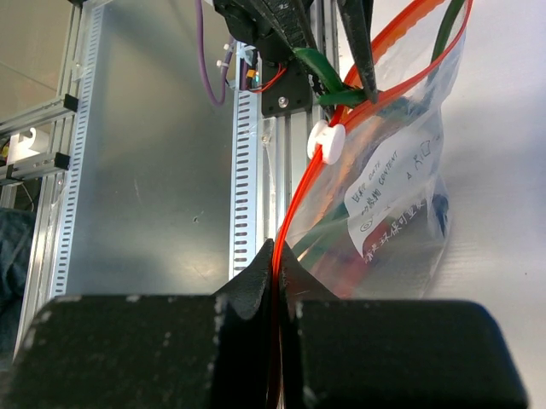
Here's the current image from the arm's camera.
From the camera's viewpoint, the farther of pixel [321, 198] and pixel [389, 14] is pixel [389, 14].
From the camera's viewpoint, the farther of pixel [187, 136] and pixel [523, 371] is pixel [187, 136].
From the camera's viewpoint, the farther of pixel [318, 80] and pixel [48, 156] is pixel [48, 156].
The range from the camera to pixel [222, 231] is 17.8in.
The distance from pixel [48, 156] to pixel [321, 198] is 26.2in.
